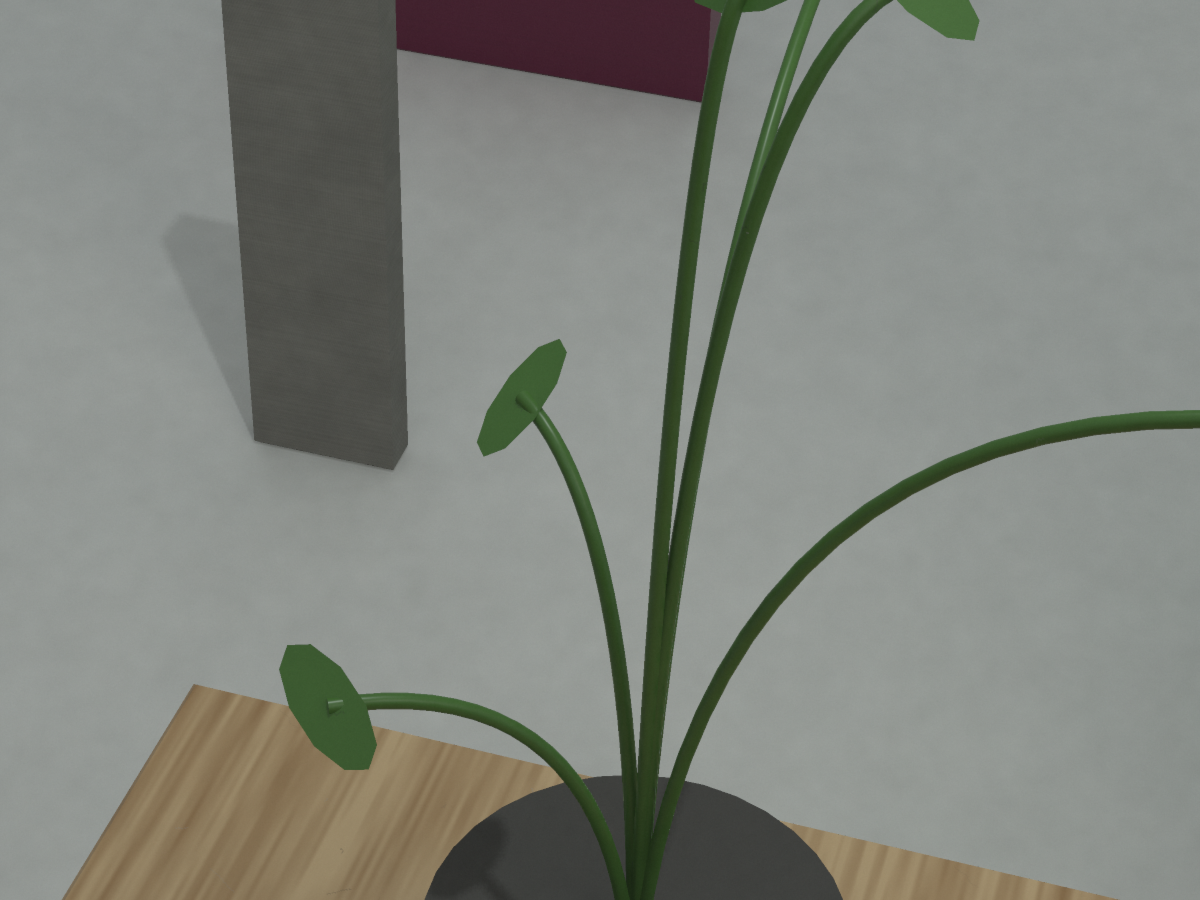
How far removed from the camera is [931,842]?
1948mm

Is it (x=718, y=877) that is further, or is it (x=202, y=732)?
(x=202, y=732)

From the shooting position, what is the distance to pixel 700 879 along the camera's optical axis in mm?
728

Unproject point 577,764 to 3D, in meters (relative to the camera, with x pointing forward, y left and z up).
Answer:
(2.002, 0.017, -0.238)

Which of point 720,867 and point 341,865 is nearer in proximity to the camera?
point 720,867

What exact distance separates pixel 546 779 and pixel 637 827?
218 millimetres

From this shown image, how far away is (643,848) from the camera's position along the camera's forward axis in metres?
0.690

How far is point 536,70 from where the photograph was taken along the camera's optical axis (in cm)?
278.7

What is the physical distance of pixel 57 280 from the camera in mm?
2480

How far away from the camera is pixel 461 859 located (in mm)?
731

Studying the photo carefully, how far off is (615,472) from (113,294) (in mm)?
529

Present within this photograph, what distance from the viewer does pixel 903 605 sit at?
7.057 ft

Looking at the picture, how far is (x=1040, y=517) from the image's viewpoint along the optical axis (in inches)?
88.27

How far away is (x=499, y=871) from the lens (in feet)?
2.389

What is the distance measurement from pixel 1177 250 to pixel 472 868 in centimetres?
195.2

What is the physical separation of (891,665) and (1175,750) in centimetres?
22.9

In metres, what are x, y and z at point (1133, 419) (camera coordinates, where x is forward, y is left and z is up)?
(0.562, -0.113, 0.006)

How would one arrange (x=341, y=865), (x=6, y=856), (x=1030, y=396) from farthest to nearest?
(x=1030, y=396) > (x=6, y=856) > (x=341, y=865)

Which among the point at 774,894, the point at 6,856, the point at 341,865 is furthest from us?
the point at 6,856

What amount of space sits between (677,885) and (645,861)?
0.035 metres

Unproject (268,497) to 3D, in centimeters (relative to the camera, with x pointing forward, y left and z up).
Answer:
(223.9, 28.1, -4.0)

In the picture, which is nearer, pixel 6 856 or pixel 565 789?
pixel 565 789
